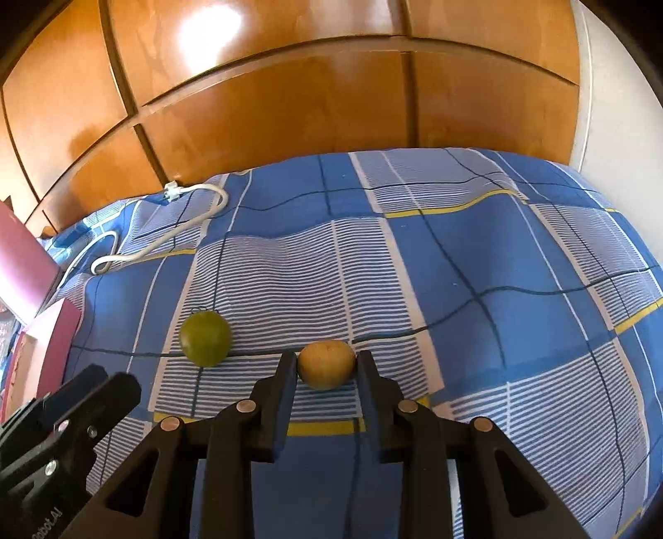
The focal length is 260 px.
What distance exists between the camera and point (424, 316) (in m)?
0.14

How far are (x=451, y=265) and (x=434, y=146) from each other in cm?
26.3

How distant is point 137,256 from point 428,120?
1.301ft

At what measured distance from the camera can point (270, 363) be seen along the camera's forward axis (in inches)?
5.40

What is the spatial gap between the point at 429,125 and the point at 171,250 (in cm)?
36.7

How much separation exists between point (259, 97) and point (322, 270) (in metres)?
0.26

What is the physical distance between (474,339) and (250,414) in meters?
0.11

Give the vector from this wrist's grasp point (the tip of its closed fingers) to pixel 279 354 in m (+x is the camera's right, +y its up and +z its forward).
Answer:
(-0.027, 0.000, 0.011)

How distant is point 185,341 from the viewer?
13.0cm

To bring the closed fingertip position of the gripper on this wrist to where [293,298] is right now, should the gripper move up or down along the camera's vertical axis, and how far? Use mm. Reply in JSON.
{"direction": "up", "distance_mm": 31}

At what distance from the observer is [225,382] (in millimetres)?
134

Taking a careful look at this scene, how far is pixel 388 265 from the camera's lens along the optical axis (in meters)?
0.17

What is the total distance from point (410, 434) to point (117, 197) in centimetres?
52.1

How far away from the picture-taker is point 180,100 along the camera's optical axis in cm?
23.5

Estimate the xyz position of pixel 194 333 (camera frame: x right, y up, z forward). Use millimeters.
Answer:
(-74, -24, 128)

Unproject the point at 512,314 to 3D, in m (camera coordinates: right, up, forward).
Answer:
(0.104, -0.014, 0.115)

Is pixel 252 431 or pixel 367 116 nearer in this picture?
pixel 252 431

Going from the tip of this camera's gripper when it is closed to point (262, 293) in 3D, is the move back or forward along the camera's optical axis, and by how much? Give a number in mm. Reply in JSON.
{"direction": "forward", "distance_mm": 41}

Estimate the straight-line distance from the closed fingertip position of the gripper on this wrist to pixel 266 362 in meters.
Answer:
0.04

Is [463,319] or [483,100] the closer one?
[463,319]

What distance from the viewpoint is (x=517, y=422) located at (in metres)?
0.09

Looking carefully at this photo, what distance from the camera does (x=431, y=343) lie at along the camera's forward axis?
0.12m

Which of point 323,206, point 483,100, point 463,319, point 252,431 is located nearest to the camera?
point 252,431

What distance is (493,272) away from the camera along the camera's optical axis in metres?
0.14

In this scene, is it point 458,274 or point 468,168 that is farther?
point 468,168

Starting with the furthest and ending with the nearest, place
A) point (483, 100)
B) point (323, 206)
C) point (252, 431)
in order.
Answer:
point (483, 100) → point (323, 206) → point (252, 431)

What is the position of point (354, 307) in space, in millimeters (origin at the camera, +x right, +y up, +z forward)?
(16, -10, 149)
